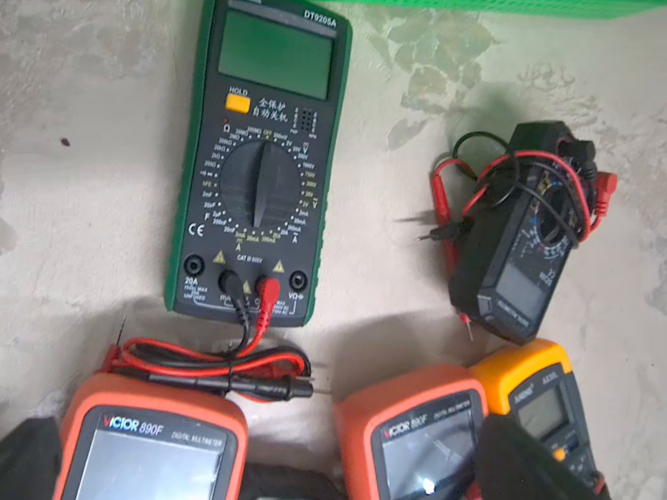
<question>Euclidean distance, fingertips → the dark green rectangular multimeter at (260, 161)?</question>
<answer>15 centimeters.</answer>
